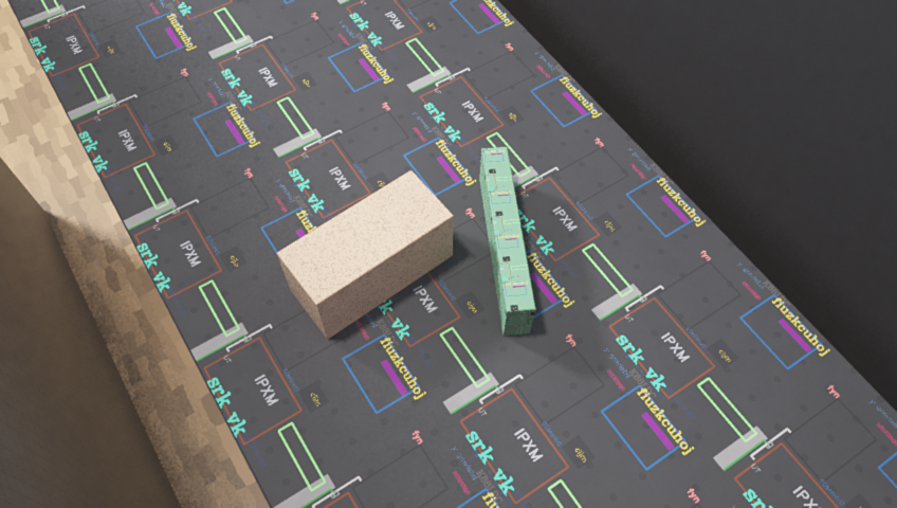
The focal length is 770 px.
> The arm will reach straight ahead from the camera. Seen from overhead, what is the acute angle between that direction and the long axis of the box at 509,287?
6°
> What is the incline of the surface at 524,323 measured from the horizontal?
90°
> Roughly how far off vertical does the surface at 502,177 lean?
90°
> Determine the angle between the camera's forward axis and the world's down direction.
30°
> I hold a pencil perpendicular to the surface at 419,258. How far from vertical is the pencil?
90°
